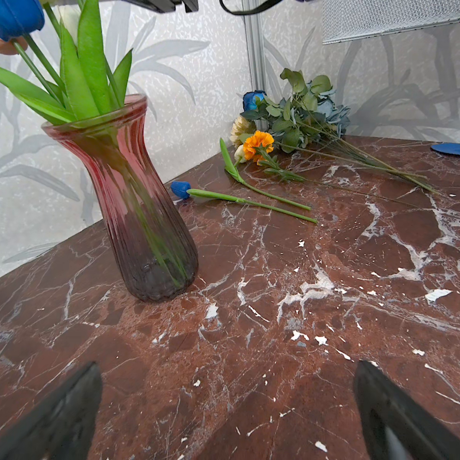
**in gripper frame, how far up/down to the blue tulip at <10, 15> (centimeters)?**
For the arm to point straight at the blue tulip at <10, 15>, its up/down shift in the gripper frame is 12.6 centimeters up.

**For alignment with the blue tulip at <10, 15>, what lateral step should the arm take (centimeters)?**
Roughly 13.0 centimeters to the left for the blue tulip at <10, 15>.

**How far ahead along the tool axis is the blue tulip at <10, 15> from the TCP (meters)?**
Something like 0.136 meters.

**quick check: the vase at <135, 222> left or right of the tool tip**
Left.

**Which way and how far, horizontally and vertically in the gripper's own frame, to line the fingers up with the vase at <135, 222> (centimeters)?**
The in-plane displacement from the gripper axis to the vase at <135, 222> amounts to 9.9 centimeters to the left and 3.5 centimeters down.

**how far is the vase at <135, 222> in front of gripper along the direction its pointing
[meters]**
Around 0.199 meters forward.

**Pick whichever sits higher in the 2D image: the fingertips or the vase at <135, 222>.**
The vase at <135, 222> is higher in the 2D image.

